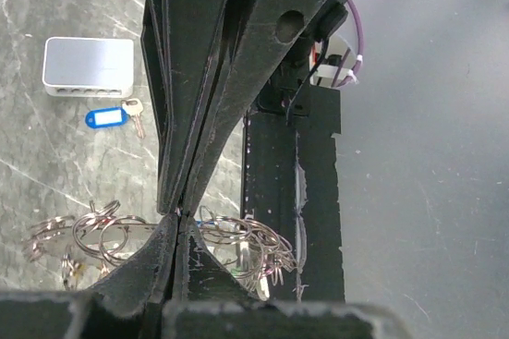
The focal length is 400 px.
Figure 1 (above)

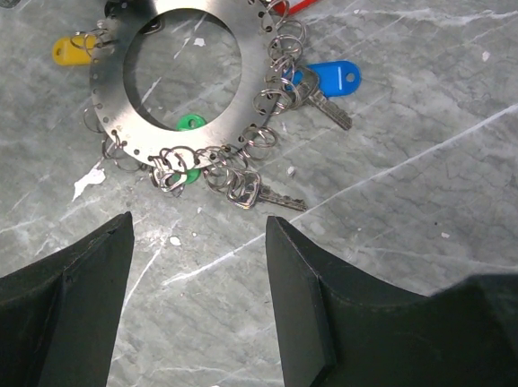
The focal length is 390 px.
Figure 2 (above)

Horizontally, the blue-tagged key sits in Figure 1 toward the left.
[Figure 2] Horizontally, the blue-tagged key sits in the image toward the right.
